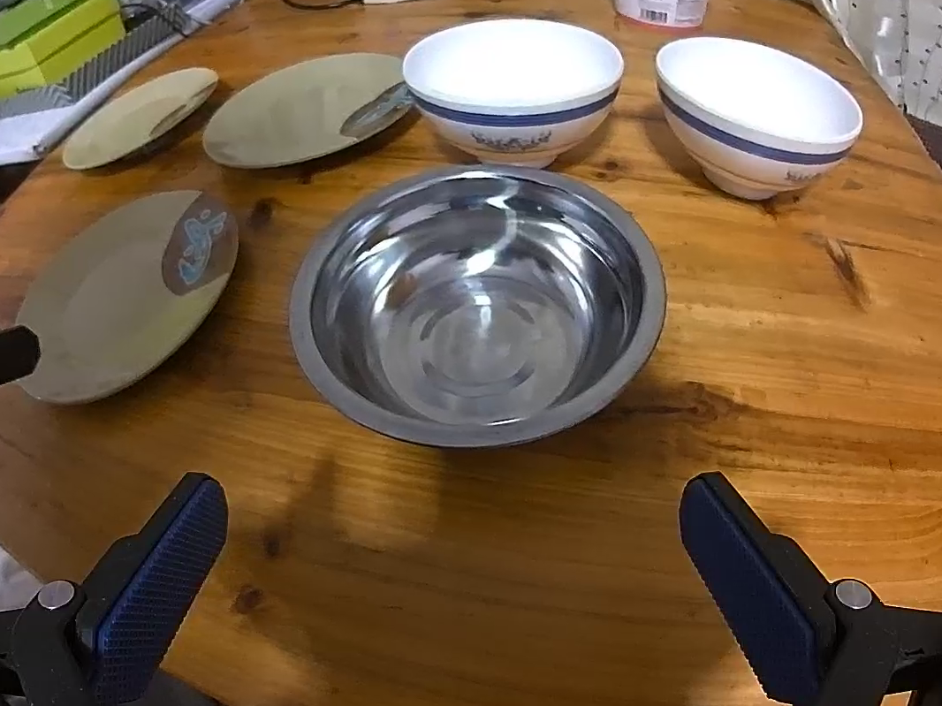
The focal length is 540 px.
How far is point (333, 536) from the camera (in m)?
0.167
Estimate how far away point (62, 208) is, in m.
0.335
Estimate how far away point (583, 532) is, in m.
0.159
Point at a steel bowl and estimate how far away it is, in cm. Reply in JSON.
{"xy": [478, 304], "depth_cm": 21.9}
